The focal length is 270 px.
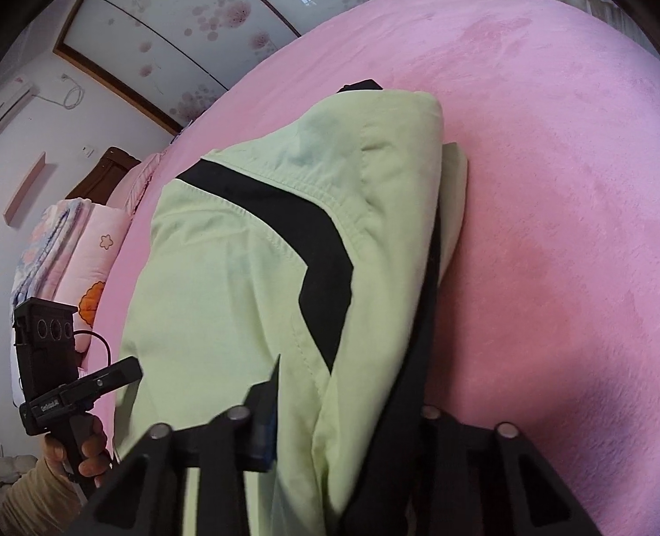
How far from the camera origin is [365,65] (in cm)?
23.2

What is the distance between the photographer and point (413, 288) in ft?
0.27

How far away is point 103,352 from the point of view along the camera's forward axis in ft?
1.37

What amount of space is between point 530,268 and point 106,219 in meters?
1.31

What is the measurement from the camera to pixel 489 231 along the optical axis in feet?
0.28

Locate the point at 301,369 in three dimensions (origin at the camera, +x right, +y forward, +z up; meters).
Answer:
(-0.011, 0.098, -0.039)

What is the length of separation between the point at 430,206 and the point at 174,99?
256.4 cm

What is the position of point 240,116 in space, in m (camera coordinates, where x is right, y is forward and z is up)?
(-0.180, 0.466, 0.312)

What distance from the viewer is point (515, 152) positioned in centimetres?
9.1

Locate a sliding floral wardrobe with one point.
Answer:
(177, 45)

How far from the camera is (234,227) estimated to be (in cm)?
16.5

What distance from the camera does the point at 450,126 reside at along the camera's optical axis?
121 millimetres

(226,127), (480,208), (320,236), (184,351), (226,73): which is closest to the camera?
(480,208)

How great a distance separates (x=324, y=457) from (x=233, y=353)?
75 mm

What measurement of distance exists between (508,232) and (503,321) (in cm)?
3.3

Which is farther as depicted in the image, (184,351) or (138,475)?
(184,351)

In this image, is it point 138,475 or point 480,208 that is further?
point 480,208

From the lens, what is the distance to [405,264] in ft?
0.27
